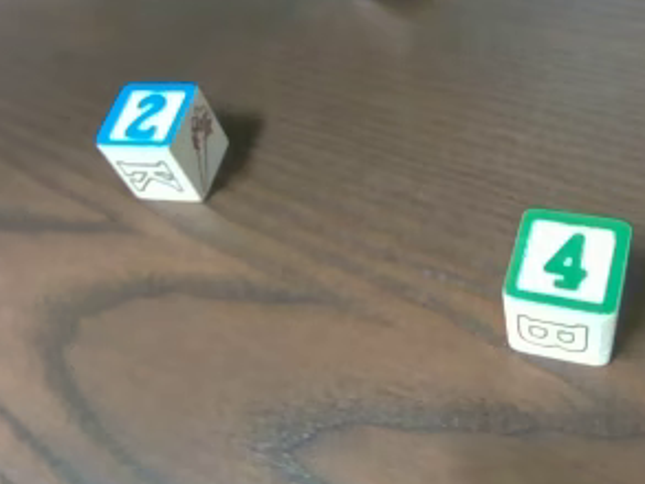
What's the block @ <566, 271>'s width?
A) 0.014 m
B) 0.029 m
B)
